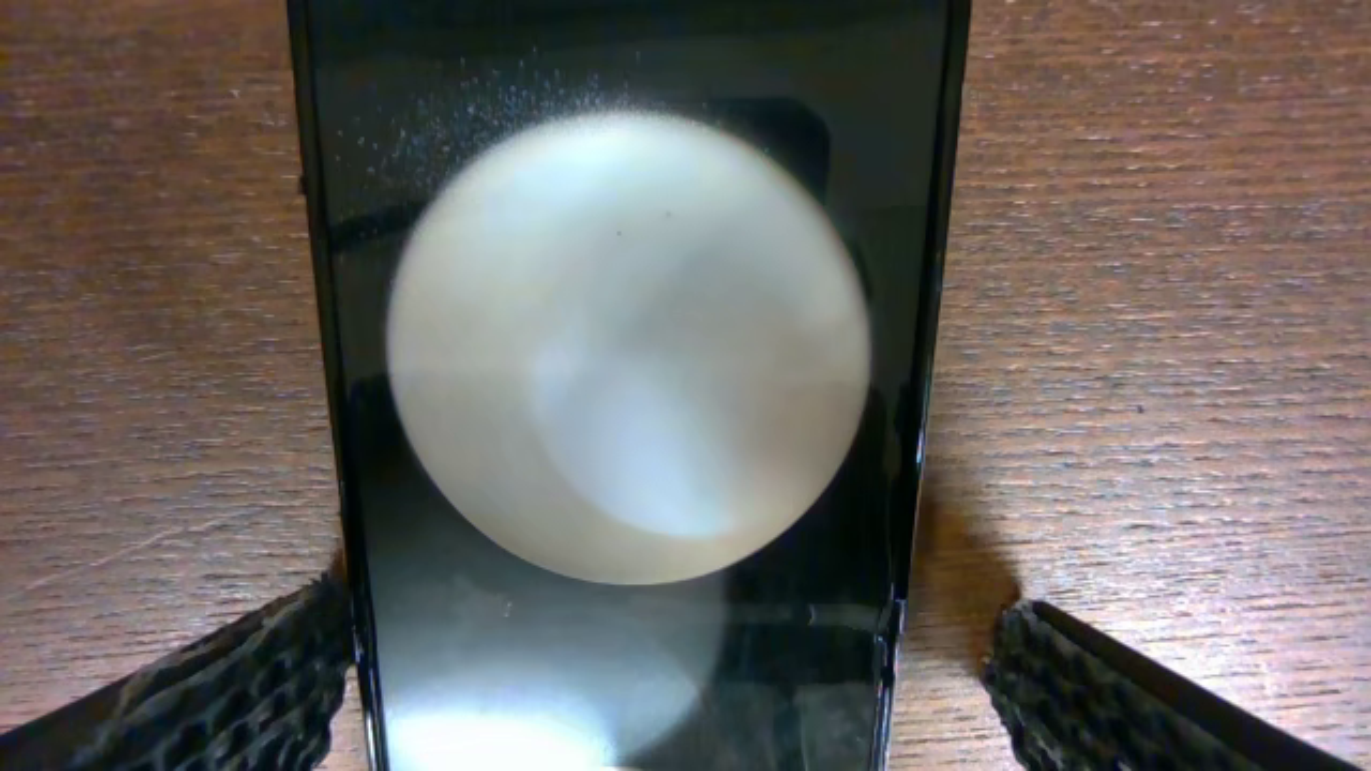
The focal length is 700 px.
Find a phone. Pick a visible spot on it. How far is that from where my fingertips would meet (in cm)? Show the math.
Where the fingertips would meet: at (679, 633), depth ≈ 9.5 cm
Phone: at (536, 667), depth ≈ 9.7 cm
Ahead = object depth - fingertip depth = 9.7 - 9.5 = 0.2 cm
Right of the fingertips ≈ -2.0 cm
Down from the fingertips ≈ 0.6 cm
Straight-line distance = √(ahead² + right² + down²) = √(0.2² + (-2.0)² + 0.6²) = 2.1 cm
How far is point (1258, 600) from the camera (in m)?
0.097
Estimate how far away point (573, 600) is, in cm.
9.5
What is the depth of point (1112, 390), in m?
0.090
